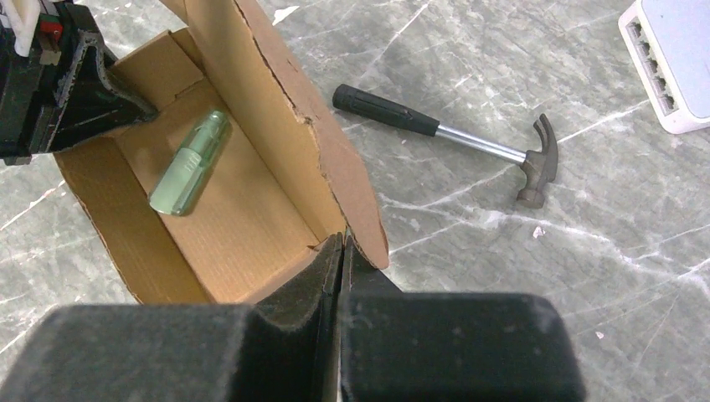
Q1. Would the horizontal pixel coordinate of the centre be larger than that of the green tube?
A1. Yes.

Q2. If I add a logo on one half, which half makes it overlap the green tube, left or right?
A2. Left.

